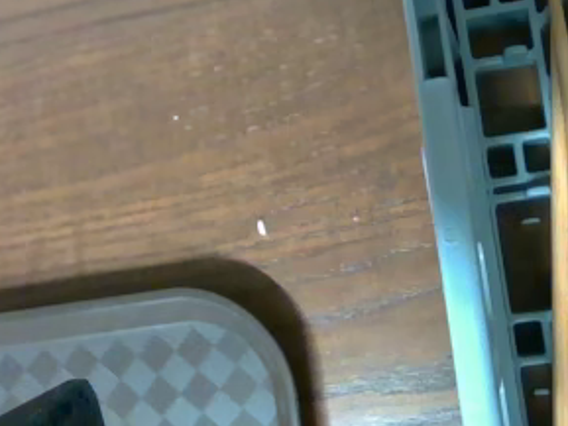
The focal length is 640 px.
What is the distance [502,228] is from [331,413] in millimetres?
103

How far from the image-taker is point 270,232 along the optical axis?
0.277 m

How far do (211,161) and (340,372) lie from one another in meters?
0.106

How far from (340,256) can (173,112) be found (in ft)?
0.326

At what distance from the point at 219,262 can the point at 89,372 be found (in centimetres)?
7.4

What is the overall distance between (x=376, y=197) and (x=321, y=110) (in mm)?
45

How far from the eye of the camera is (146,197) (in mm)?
297

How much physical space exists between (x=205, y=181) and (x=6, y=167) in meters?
0.098

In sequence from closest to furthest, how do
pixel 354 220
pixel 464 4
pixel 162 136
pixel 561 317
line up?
1. pixel 561 317
2. pixel 464 4
3. pixel 354 220
4. pixel 162 136

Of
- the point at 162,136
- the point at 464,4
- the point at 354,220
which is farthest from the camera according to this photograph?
the point at 162,136

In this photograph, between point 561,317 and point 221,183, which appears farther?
point 221,183

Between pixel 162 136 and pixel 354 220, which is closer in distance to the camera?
pixel 354 220

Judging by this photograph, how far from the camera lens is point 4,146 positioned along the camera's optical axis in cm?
32.1

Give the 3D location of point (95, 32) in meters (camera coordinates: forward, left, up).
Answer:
(0.310, 0.085, 0.083)

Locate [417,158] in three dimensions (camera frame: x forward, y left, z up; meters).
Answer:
(0.260, -0.056, 0.023)

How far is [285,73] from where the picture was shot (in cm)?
28.0

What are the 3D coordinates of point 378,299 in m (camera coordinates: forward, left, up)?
(0.261, -0.039, -0.036)

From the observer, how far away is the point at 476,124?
223 millimetres

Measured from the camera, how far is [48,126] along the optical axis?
0.314 m

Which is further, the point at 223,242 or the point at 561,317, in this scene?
the point at 223,242

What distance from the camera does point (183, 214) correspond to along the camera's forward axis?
29.0 cm

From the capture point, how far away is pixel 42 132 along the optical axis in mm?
315

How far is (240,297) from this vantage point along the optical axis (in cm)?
27.9
